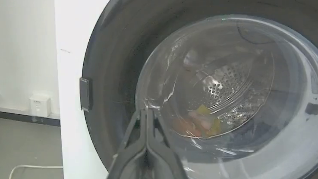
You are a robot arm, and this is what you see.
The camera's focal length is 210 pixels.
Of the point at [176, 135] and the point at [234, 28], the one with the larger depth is the point at [176, 135].
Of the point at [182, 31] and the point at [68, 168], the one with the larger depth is the point at [68, 168].
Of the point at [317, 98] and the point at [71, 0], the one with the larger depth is the point at [317, 98].
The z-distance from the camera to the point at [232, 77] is 16.7 in.
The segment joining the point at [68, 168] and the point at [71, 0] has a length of 14.3 in.
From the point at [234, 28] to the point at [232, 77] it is 3.9 in.
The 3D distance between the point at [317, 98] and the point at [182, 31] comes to 11.6 in.
